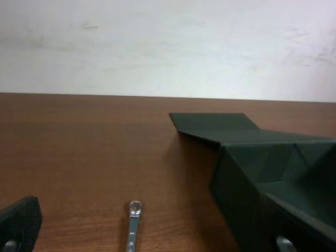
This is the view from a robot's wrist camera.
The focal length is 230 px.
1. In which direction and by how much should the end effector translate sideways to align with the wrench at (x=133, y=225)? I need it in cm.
1.9 cm to the left.
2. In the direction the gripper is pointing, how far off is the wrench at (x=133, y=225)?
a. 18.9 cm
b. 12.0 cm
b. 12.0 cm
